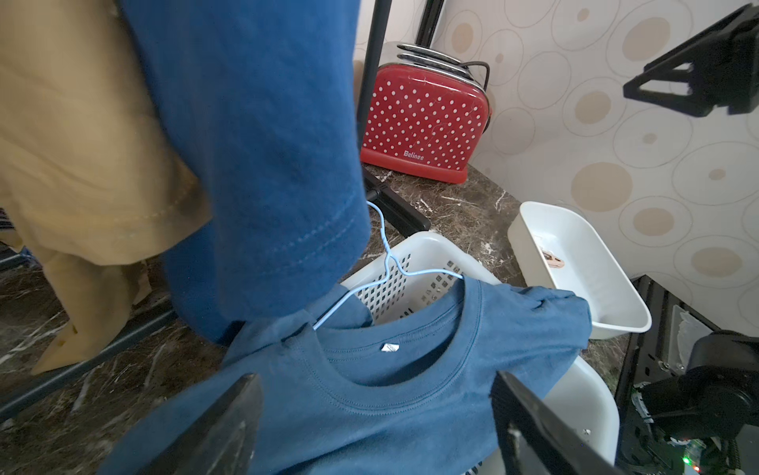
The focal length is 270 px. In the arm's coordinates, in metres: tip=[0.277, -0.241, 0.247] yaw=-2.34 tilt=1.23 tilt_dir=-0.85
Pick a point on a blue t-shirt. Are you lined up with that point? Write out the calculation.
Blue t-shirt: pixel (390, 411)
Where the gripper would land if lowered straight down: (334, 446)
Gap right in the picture ≈ 0.044 m
Gap up in the picture ≈ 0.023 m
Picture right, in the arm's axes = (cos(yaw), sin(yaw)) = (cos(-2.34), sin(-2.34)) = (-0.696, -0.718)
Picture up, in the arm's axes = (-sin(yaw), cos(yaw)) = (0.718, -0.696)
Move = gap right * picture right + gap up * picture up = 0.044 * (-0.696, -0.718) + 0.023 * (0.718, -0.696) = (-0.014, -0.048) m
Target = tip + move = (0.277, -0.241) + (-0.014, -0.048) = (0.263, -0.289) m
Length of the move = sqrt((-0.014)^2 + (-0.048)^2) = 0.050 m
Lined up (within 0.02 m)? 0.050 >= 0.02, so no
